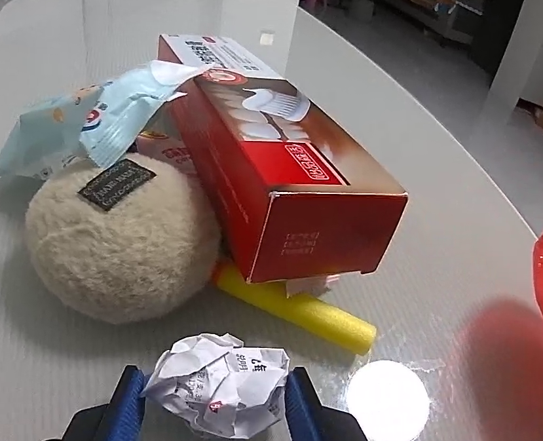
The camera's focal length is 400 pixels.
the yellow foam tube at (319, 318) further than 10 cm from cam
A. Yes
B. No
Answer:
A. Yes
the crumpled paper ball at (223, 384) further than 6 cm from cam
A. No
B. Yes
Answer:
B. Yes
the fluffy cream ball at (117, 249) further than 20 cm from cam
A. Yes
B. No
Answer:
B. No
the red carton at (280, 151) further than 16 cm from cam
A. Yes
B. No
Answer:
B. No
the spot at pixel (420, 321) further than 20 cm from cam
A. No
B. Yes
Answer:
A. No
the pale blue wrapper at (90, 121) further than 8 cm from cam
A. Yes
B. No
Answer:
A. Yes
